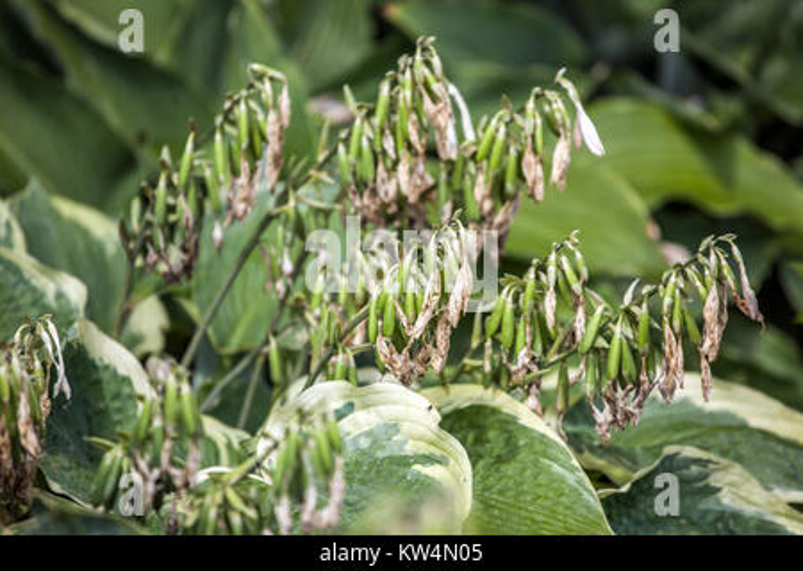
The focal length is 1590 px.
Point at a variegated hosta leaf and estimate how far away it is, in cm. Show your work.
Location: (388, 450)
Endpoints: (298, 395), (470, 504)
Size in pixels = sqrt((470 - 298)**2 + (504 - 395)**2) = 204 px
Actual size ~ 10.8 cm
Depth = focal length * actual size / size in pixels = 1590 * 10.8 / 204 = 84.2 cm
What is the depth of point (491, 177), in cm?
90.7
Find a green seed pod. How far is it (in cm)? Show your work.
Location: (614, 352)
Endpoints: (611, 379), (620, 318)
Size in pixels = sqrt((620 - 611)**2 + (379 - 318)**2) = 62 px
Actual size ~ 3.1 cm
Depth = focal length * actual size / size in pixels = 1590 * 3.1 / 62 = 79.5 cm
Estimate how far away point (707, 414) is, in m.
1.046
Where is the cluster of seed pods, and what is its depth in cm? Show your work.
Location: (609, 329)
Endpoints: (477, 364), (755, 300)
Size in pixels = sqrt((755 - 477)**2 + (364 - 300)**2) = 285 px
Actual size ~ 14.9 cm
Depth = focal length * actual size / size in pixels = 1590 * 14.9 / 285 = 83.1 cm
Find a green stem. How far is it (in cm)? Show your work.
Location: (332, 347)
Endpoints: (304, 386), (366, 306)
Size in pixels = sqrt((366 - 304)**2 + (386 - 306)**2) = 101 px
Actual size ~ 5.5 cm
Depth = focal length * actual size / size in pixels = 1590 * 5.5 / 101 = 86.6 cm
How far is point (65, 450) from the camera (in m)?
0.915
